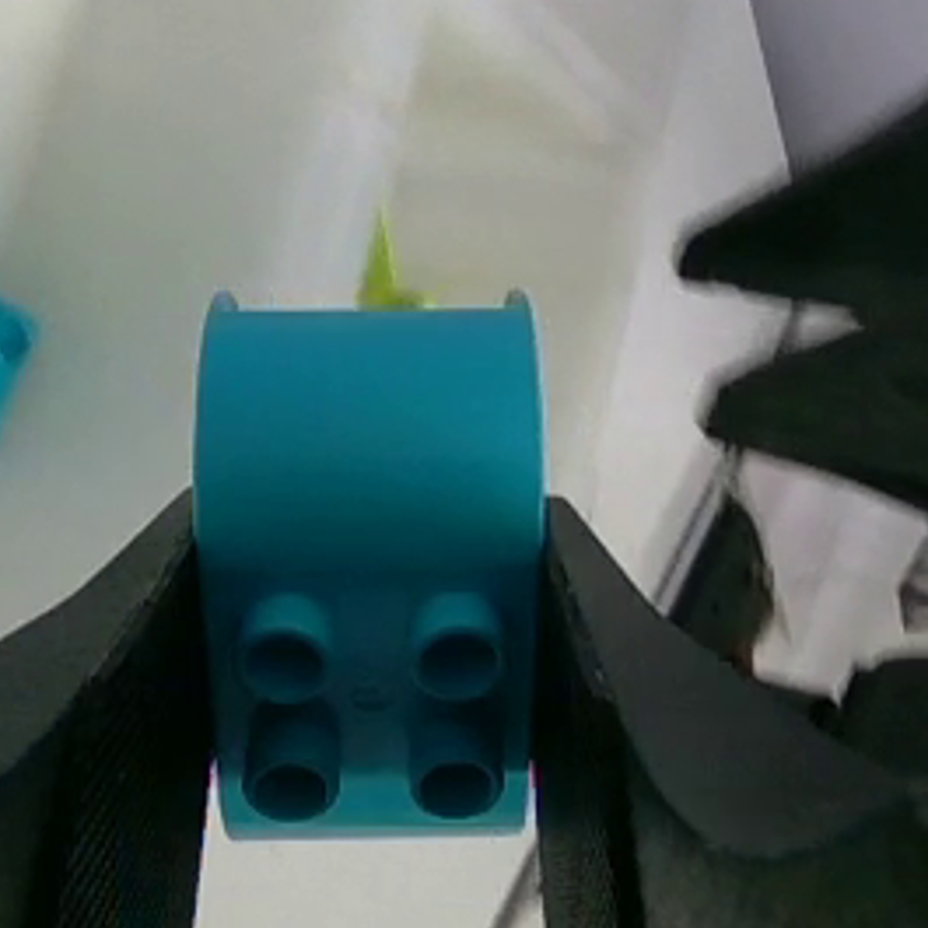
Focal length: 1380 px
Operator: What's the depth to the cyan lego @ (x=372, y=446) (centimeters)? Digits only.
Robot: 12.1
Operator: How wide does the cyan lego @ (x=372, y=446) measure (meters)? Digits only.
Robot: 0.030
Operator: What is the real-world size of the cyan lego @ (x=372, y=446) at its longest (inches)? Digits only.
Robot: 2.0
